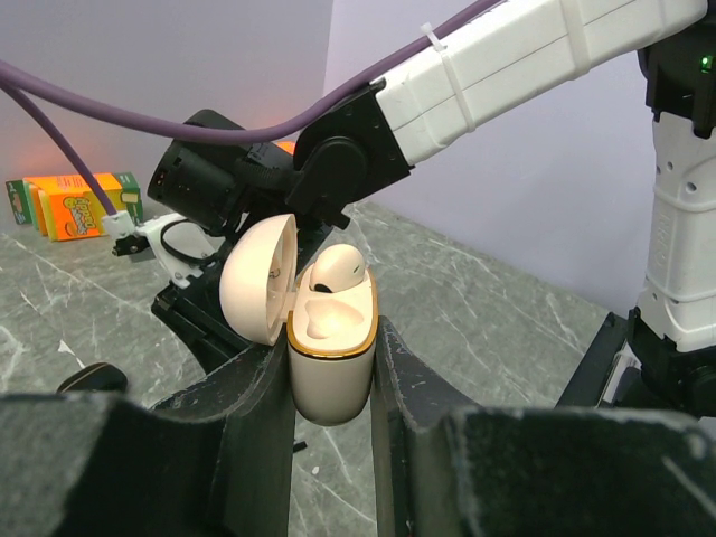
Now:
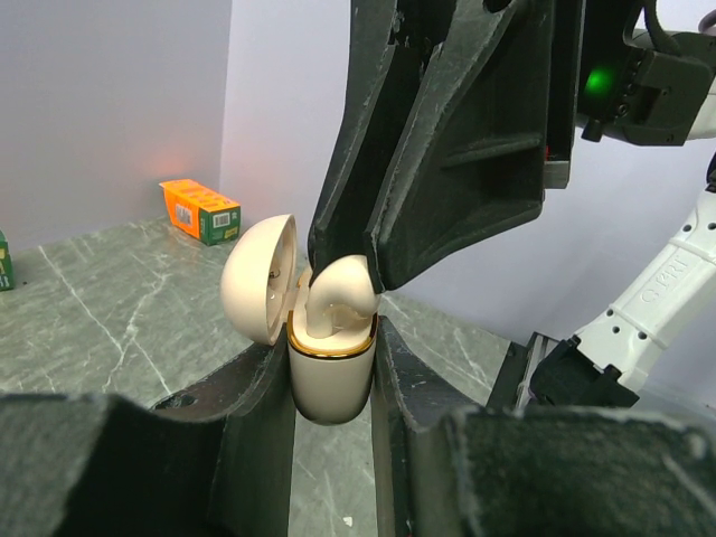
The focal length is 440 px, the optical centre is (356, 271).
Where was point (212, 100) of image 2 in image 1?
[314, 64]
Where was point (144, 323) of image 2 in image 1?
hidden
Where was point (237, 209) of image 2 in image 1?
hidden
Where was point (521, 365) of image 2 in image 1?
[620, 336]
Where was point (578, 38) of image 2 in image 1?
moved
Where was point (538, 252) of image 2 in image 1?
[649, 216]
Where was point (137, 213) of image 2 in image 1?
hidden
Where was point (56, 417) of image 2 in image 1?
on the gripper
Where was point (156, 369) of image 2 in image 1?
hidden
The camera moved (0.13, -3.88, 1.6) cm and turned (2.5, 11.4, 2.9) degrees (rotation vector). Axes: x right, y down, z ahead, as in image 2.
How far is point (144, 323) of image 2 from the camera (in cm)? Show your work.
In image 1: hidden, so can't triangulate
Depth by eye ≈ 57.4 cm
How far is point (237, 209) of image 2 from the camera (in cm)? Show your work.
In image 1: hidden, so can't triangulate
Depth by eye ≈ 81.4 cm
